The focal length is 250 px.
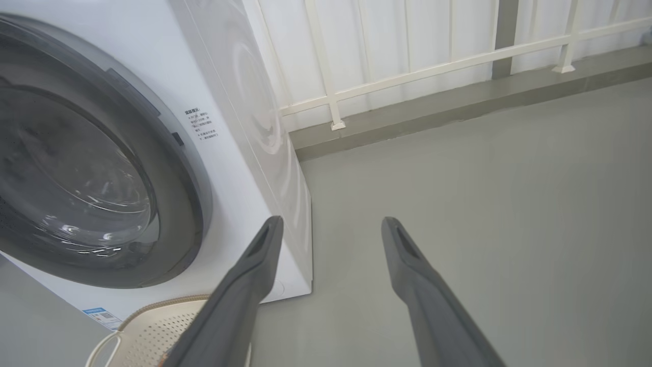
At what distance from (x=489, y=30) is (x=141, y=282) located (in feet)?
5.402

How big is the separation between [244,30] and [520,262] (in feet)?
2.698

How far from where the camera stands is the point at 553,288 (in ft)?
1.651

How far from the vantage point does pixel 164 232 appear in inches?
16.98

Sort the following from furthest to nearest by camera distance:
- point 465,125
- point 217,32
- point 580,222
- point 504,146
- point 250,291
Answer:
point 465,125
point 504,146
point 580,222
point 217,32
point 250,291

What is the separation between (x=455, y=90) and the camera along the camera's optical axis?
1.305 metres

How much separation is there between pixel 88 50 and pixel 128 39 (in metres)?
0.047

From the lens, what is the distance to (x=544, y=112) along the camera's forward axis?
1026 mm

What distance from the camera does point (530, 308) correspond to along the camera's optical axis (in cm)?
48.7

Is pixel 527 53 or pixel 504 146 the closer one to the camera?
pixel 504 146

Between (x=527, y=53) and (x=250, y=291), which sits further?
(x=527, y=53)

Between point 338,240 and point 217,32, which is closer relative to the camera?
point 217,32

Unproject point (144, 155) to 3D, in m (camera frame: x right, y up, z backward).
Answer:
(-0.247, 0.067, -0.343)

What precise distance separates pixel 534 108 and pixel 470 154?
1.497ft

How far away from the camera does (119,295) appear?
0.583 metres

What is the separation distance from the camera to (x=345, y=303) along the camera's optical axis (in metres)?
0.604

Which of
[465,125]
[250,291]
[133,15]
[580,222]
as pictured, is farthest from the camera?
[465,125]

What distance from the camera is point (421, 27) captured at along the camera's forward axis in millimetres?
1104

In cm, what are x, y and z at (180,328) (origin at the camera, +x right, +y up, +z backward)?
(-35.1, -30.4, -60.6)

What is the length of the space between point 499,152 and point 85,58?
1.104 metres

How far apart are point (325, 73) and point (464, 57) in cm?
65.8

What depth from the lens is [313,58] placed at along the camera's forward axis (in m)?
1.183

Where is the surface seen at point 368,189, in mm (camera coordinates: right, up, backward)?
(164, 51, -932)
